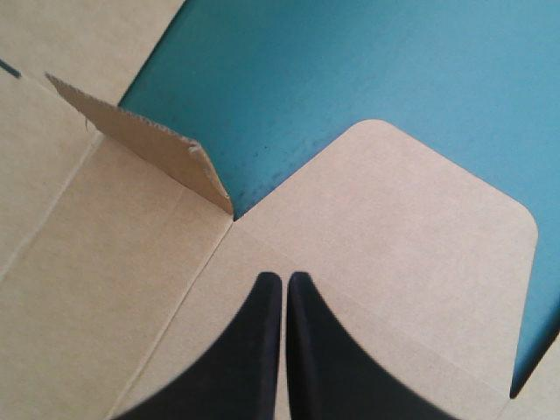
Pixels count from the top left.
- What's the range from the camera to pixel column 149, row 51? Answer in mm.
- ~274 millimeters.
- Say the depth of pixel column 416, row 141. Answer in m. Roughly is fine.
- ~0.26 meters.
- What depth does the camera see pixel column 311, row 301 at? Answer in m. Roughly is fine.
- ~0.10 meters.
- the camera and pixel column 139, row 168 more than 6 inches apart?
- Yes.
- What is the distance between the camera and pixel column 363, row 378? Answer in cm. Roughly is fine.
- ~7 centimeters.
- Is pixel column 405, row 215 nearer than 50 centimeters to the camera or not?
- Yes.
